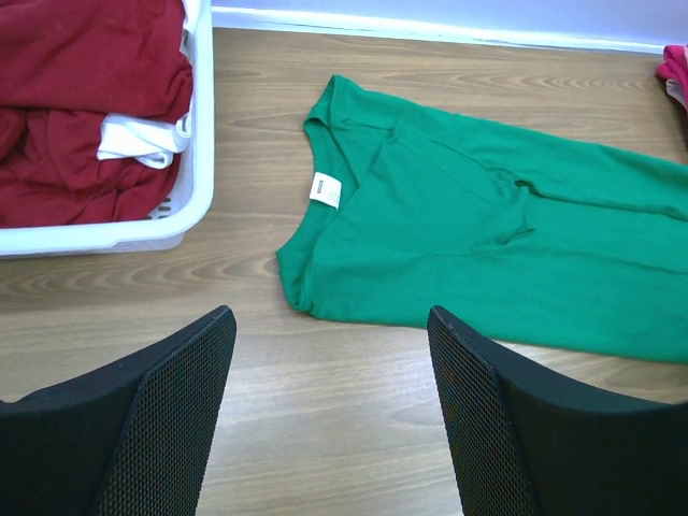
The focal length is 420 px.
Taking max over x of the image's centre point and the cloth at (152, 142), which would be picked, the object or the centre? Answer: The centre.
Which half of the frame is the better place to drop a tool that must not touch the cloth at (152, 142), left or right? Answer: Right.
